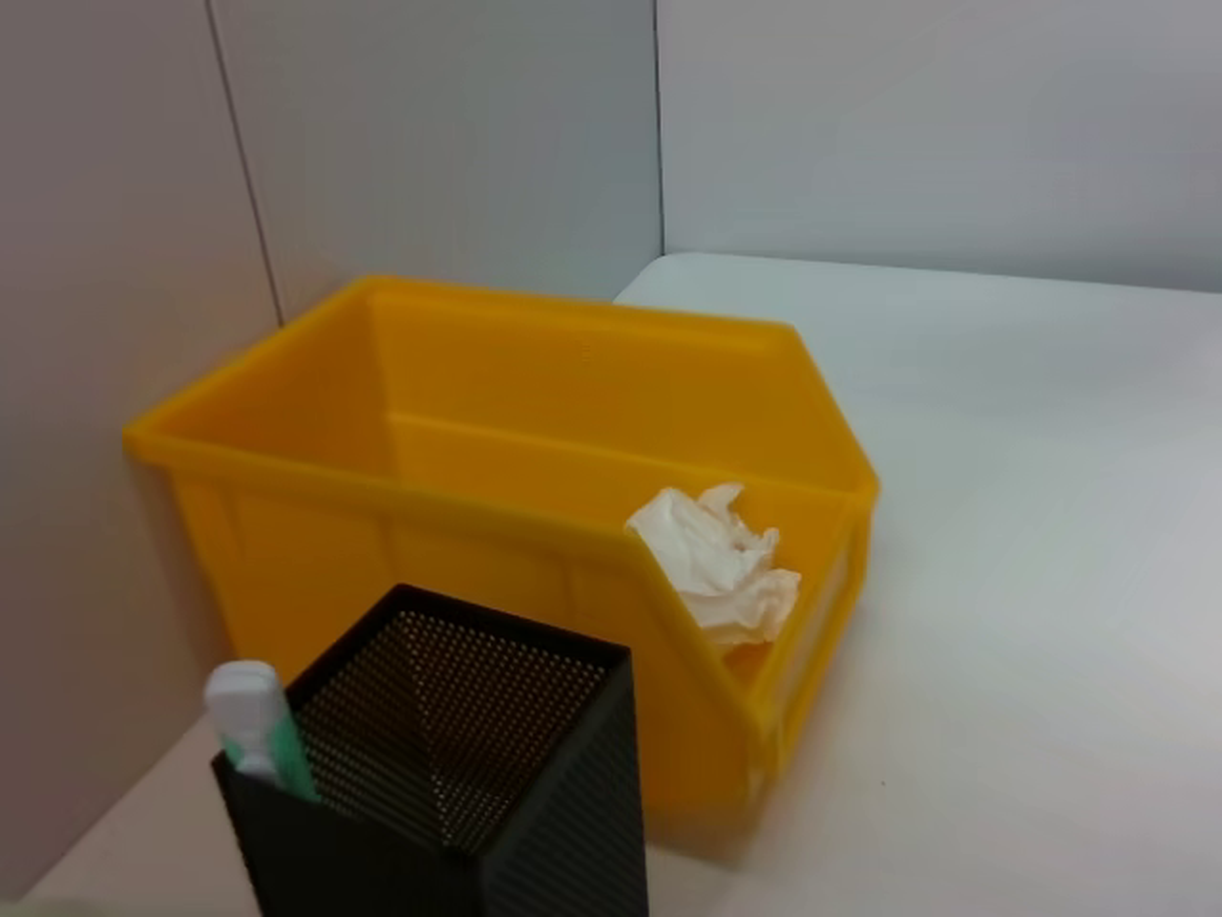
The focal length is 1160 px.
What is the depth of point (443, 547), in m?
0.343
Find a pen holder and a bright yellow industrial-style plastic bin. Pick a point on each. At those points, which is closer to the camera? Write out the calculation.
Pen holder: pixel (468, 730), depth ≈ 32.7 cm
Bright yellow industrial-style plastic bin: pixel (455, 440), depth ≈ 48.9 cm
Comparison: 32.7 < 48.9
Closer: pen holder
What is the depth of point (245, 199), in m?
0.415
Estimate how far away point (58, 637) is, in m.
0.367
